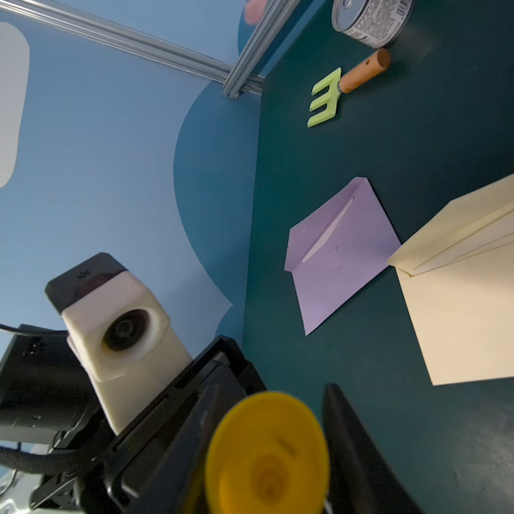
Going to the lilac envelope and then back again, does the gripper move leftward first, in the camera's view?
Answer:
No
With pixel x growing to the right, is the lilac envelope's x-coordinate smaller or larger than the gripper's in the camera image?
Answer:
Larger
